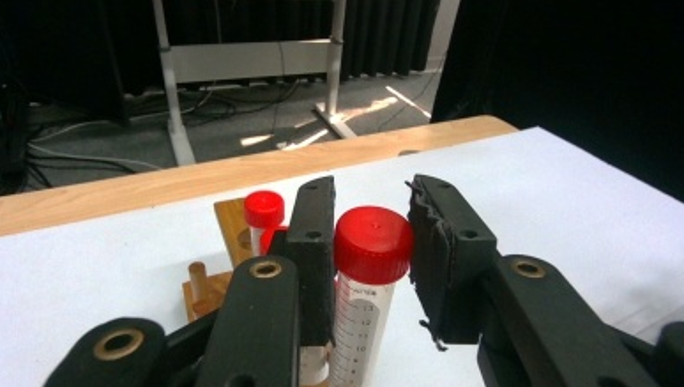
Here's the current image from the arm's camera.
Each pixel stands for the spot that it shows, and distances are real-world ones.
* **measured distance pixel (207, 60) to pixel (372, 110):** 2.9 feet
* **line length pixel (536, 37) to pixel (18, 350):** 4.9 feet
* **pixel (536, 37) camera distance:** 4.2 feet
